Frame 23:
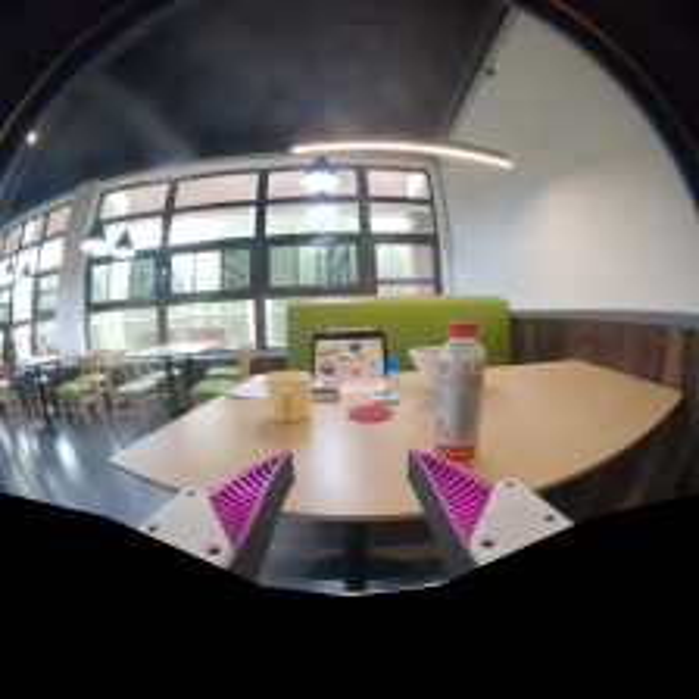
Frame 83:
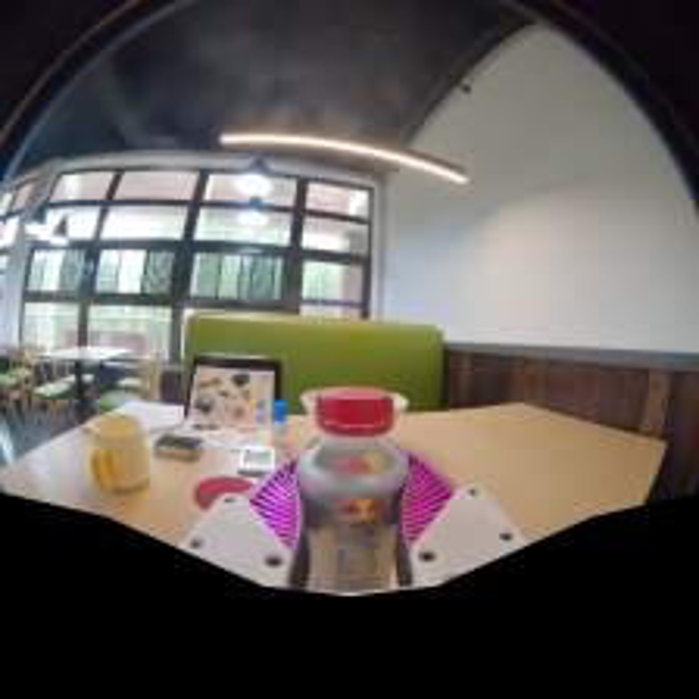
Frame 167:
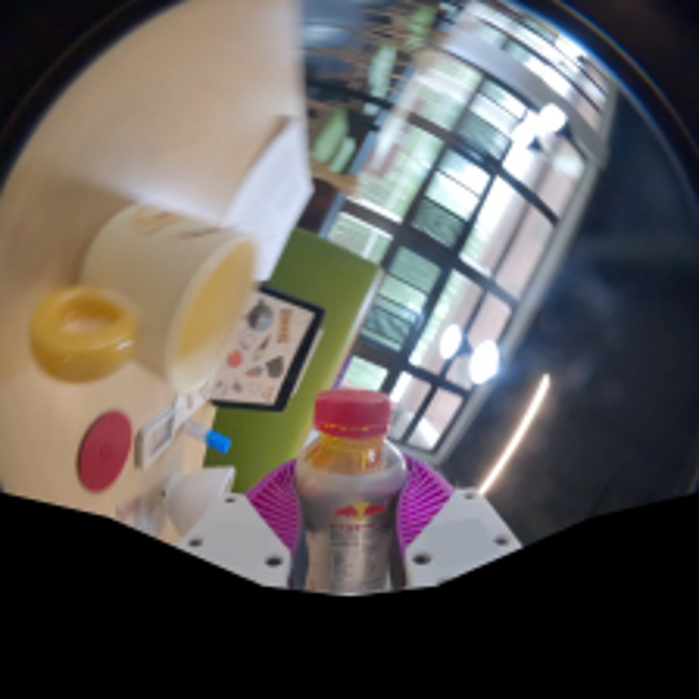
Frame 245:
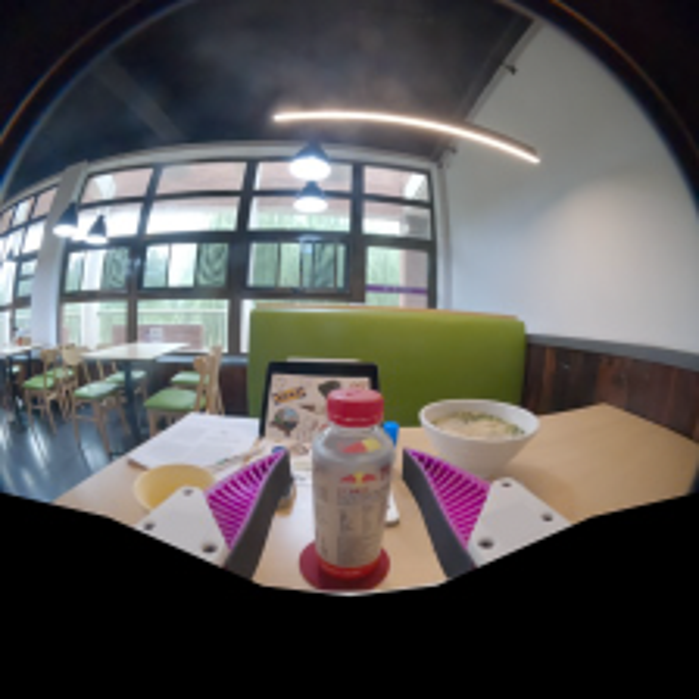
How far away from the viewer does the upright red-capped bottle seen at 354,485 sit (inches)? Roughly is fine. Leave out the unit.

6

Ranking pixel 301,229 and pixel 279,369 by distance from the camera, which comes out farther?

pixel 301,229

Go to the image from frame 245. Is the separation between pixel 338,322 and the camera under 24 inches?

No.

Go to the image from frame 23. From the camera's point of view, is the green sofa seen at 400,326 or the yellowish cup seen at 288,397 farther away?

green sofa

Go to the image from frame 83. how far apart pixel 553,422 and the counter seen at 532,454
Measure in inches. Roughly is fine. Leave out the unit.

12

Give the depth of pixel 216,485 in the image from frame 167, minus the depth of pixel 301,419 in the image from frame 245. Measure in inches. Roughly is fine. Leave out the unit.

-8

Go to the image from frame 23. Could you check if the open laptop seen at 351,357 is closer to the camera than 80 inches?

Yes.

